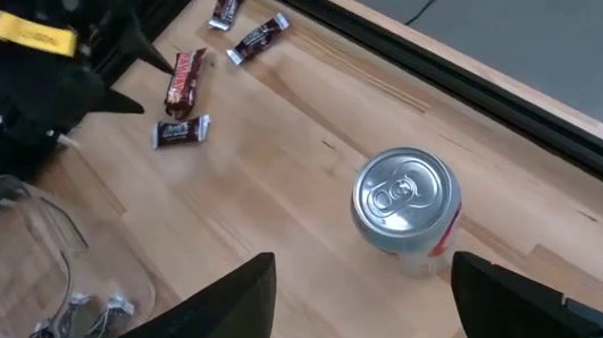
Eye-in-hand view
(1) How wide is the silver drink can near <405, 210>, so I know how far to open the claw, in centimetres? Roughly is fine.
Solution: I'd say 6cm.
